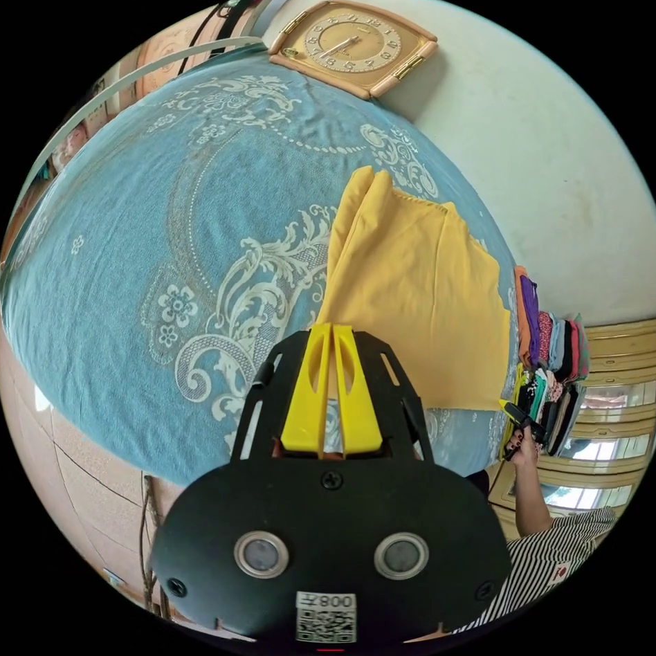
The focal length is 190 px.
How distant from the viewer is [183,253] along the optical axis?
0.169m

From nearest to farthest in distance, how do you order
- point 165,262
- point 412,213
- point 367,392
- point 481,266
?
point 367,392 < point 165,262 < point 412,213 < point 481,266

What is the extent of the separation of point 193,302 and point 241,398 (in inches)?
4.46

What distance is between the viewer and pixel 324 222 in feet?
0.826

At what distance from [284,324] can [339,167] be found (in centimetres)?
29.1

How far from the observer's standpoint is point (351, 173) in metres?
0.283

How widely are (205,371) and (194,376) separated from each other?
13mm

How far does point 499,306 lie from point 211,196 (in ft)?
2.613

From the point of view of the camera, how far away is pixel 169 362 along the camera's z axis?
15.7 centimetres

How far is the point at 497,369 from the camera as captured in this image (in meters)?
0.478

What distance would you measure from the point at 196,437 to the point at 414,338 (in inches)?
13.15

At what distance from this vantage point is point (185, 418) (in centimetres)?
15.5

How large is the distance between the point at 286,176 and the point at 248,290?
187 millimetres

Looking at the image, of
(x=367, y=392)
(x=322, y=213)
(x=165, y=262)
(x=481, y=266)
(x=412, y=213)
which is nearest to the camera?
(x=367, y=392)

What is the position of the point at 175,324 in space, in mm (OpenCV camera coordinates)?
(-158, -4, 164)

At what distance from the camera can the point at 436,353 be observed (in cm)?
33.0

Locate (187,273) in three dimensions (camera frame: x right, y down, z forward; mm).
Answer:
(-151, -59, 171)

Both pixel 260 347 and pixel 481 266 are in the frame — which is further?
pixel 481 266

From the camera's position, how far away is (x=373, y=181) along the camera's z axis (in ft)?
0.890

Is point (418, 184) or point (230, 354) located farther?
point (418, 184)

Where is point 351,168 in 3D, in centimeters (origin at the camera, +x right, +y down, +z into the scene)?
(4.3, -29.4, 28.5)

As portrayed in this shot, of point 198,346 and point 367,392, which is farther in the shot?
point 198,346

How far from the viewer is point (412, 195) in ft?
1.171
